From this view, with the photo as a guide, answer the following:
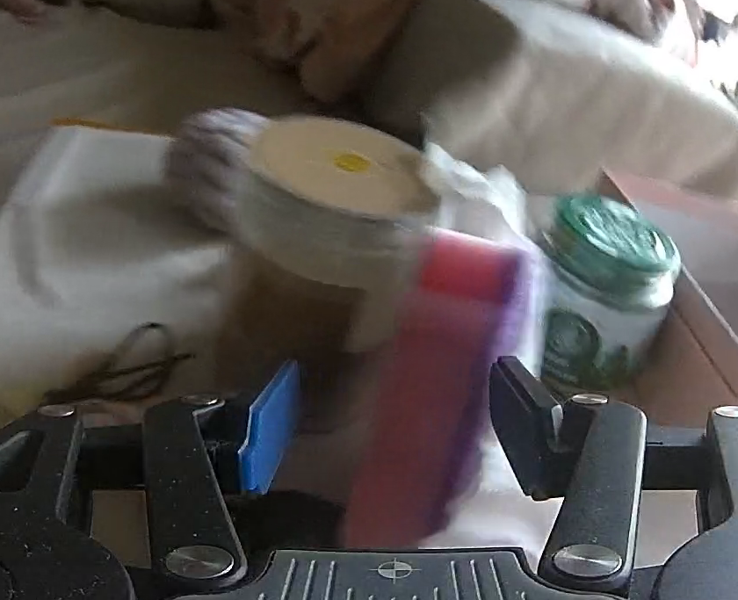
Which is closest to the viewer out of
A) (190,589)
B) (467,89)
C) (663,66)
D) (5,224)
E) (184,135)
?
(190,589)

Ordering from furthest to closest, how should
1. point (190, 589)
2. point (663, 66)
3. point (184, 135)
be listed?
point (663, 66) → point (184, 135) → point (190, 589)

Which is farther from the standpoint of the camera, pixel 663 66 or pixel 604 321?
pixel 663 66

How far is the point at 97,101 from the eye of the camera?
0.564m

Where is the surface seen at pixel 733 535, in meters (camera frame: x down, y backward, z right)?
(0.028, -0.064, 0.041)

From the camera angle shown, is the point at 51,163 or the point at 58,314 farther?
the point at 51,163

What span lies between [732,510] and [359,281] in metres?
0.150

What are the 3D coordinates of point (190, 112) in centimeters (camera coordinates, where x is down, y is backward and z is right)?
(-17.8, -60.4, -17.6)

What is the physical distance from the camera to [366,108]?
712 mm

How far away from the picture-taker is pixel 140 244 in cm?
31.1

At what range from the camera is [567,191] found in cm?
50.1

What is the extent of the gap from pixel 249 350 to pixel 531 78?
1.005 feet

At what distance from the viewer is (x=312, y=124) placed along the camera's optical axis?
23.3 cm

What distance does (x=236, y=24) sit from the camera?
89.1cm

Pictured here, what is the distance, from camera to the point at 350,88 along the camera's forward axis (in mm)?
707

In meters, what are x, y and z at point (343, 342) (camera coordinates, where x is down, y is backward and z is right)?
(0.014, -0.220, -0.008)

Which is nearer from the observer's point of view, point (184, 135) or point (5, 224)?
point (5, 224)

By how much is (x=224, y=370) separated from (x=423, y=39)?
0.449 metres

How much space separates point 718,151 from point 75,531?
1.865ft

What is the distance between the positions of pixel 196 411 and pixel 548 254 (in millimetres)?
221

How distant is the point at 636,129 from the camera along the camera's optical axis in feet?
1.560

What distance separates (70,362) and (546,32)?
38.7cm

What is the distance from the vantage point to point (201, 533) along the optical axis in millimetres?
70
